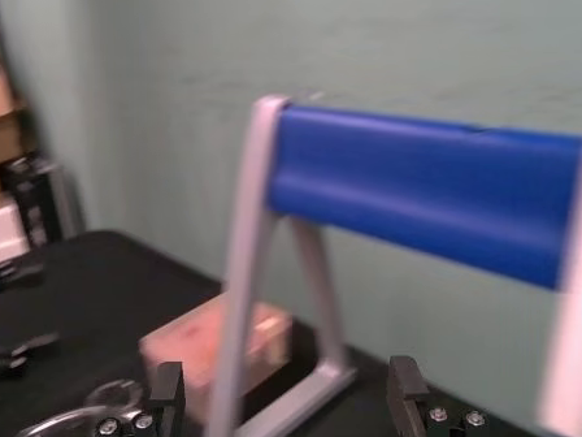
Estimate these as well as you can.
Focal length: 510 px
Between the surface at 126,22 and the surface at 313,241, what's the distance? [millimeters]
Approx. 944mm.
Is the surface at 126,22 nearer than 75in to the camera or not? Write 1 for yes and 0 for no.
1
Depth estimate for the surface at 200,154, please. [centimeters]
Approx. 109.2cm.
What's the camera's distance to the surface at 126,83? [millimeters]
Approx. 1212mm.
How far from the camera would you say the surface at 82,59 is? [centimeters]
Approx. 132.7cm.
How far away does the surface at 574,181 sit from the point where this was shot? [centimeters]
Approx. 22.5cm.
